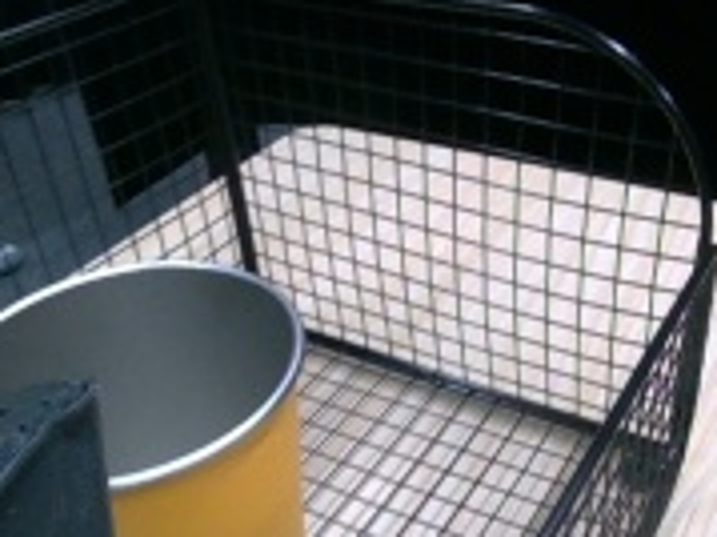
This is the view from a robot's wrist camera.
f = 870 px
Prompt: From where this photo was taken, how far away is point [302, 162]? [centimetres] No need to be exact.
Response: ~58 cm.

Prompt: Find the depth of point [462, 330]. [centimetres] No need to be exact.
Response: ~41 cm.

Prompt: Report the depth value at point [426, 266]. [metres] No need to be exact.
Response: ~0.46 m.

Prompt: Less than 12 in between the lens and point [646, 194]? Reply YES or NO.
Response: NO.

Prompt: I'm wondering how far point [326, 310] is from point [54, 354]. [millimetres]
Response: ~207 mm.

